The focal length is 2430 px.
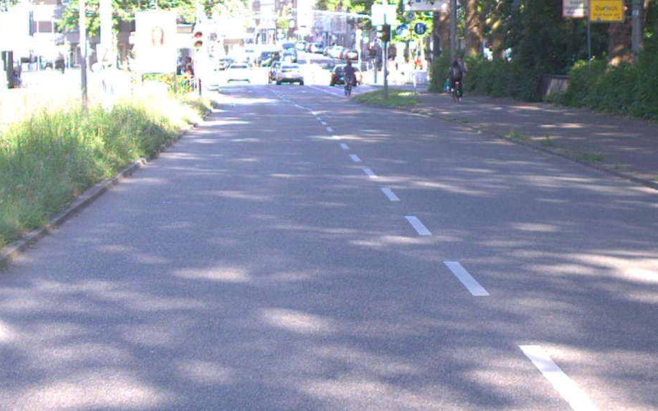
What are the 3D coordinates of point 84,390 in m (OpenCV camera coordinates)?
(-1.16, 0.87, 11.54)

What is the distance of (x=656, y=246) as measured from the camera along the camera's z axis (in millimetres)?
20612

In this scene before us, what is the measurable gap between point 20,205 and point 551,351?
28.0ft

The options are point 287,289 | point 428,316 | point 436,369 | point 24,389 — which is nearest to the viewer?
point 24,389

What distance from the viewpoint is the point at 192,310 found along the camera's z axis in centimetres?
1512

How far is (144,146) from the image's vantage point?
3584cm

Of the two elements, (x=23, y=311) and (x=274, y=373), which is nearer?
(x=274, y=373)

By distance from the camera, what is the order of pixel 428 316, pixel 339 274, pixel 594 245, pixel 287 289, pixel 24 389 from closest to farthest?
pixel 24 389 → pixel 428 316 → pixel 287 289 → pixel 339 274 → pixel 594 245

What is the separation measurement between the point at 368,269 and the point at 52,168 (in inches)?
288

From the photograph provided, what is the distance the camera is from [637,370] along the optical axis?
1237cm

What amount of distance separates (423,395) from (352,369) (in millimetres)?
1016

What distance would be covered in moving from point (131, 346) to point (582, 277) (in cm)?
523

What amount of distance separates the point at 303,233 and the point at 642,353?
900 cm

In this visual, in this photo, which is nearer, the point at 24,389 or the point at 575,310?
the point at 24,389

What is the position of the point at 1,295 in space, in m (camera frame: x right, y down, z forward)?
(-2.17, 0.60, 16.12)

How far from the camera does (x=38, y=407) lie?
10927mm

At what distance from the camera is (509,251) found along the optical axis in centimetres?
1967

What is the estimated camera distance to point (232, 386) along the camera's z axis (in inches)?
456

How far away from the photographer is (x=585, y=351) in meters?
13.0

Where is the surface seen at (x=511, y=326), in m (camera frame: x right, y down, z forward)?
(1.06, 0.70, 14.22)

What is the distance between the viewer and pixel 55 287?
54.9ft

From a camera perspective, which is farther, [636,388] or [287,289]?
[287,289]

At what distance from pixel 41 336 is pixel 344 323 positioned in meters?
1.90
